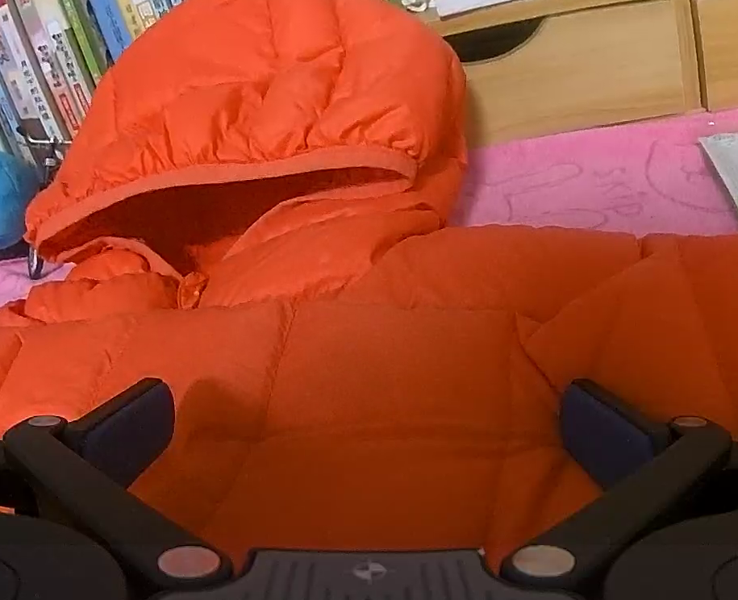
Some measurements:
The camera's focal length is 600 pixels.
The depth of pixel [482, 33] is 12 inches.
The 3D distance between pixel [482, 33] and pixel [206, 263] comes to 8 inches.
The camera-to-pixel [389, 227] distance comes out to 9 inches.
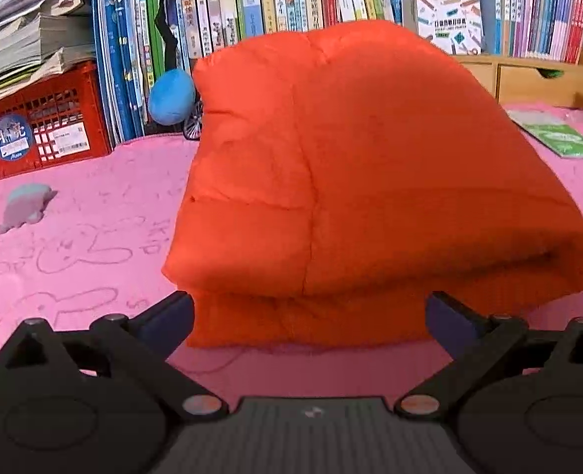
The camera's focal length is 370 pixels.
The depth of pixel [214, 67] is 9 inches.
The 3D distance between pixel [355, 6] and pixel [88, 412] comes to 23 inches.
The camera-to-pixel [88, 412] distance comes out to 2 inches.
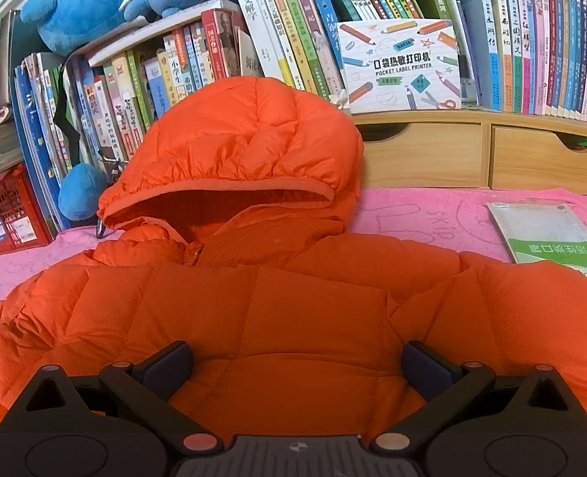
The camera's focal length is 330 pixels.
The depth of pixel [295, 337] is 6 inches.
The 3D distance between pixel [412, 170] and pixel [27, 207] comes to 21 inches.
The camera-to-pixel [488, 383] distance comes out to 3 inches.
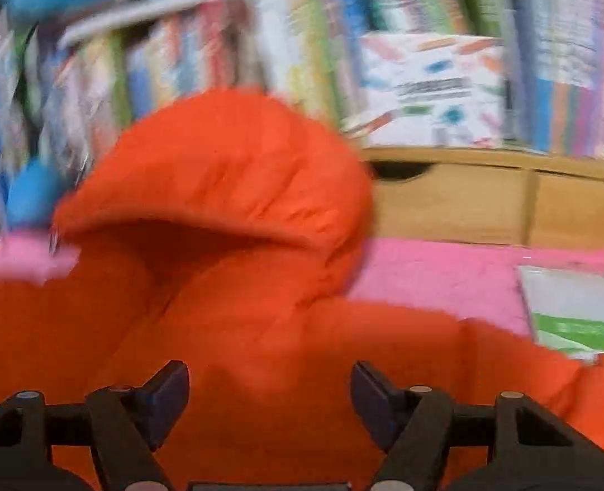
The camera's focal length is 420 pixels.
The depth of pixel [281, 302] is 9 inches.
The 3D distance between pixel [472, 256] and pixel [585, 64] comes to 8 inches.
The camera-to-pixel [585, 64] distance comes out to 11 inches.
